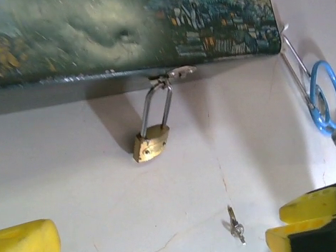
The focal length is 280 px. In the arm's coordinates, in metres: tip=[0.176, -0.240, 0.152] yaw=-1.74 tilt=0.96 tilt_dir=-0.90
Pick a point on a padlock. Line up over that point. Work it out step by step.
Padlock: pixel (152, 139)
Where the gripper would land: (60, 210)
Offset right in the picture ≈ 0.057 m
Offset up in the picture ≈ 0.052 m
Picture right, in the arm's axes = (cos(yaw), sin(yaw)) = (cos(-1.74), sin(-1.74)) = (-0.168, -0.986)
Picture up, in the arm's axes = (-sin(yaw), cos(yaw)) = (0.986, -0.168)
Move = offset right · picture right + offset up · picture up = 0.057 · (-0.168, -0.986) + 0.052 · (0.986, -0.168) = (0.042, -0.065) m
Target = tip + move = (0.176, -0.240) + (0.042, -0.065) = (0.218, -0.305) m
Length of the move = √(0.042² + (-0.065)²) = 0.077 m
Lined up before moving (within 0.02 m)? 0.077 ≥ 0.02, so no
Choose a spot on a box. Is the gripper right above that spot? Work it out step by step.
Box: pixel (108, 15)
Where the gripper would land: (60, 210)
Offset right in the picture ≈ -0.013 m (measured in the arm's xy plane; from this camera angle, the point appears right of the landing spot)
Offset up in the picture ≈ 0.101 m
Picture right, in the arm's axes = (cos(yaw), sin(yaw)) = (cos(-1.74), sin(-1.74)) = (-0.168, -0.986)
Picture up, in the arm's axes = (-sin(yaw), cos(yaw)) = (0.986, -0.168)
Move = offset right · picture right + offset up · picture up = -0.013 · (-0.168, -0.986) + 0.101 · (0.986, -0.168) = (0.102, -0.004) m
Target = tip + move = (0.176, -0.240) + (0.102, -0.004) = (0.278, -0.244) m
Length of the move = √(0.102² + (-0.004)²) = 0.102 m
Lined up (within 0.02 m)? 0.102 ≥ 0.02, so no
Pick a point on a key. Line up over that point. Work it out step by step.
Key: pixel (234, 223)
Where the gripper would land: (60, 210)
Offset right in the picture ≈ 0.182 m
Offset up in the picture ≈ -0.024 m
Picture right, in the arm's axes = (cos(yaw), sin(yaw)) = (cos(-1.74), sin(-1.74)) = (-0.168, -0.986)
Picture up, in the arm's axes = (-sin(yaw), cos(yaw)) = (0.986, -0.168)
Move = offset right · picture right + offset up · picture up = 0.182 · (-0.168, -0.986) + (-0.024) · (0.986, -0.168) = (-0.054, -0.175) m
Target = tip + move = (0.176, -0.240) + (-0.054, -0.175) = (0.122, -0.415) m
Length of the move = √((-0.054)² + (-0.175)²) = 0.183 m
Lined up before moving (within 0.02 m)? 0.183 ≥ 0.02, so no
